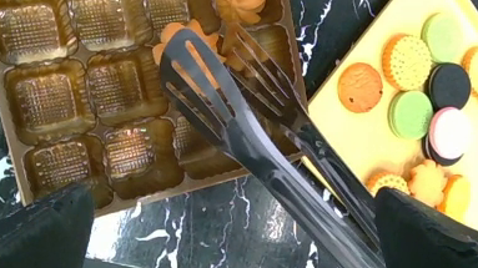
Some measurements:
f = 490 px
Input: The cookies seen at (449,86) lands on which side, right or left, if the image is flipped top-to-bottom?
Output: right
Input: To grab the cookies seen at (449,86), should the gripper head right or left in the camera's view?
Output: right
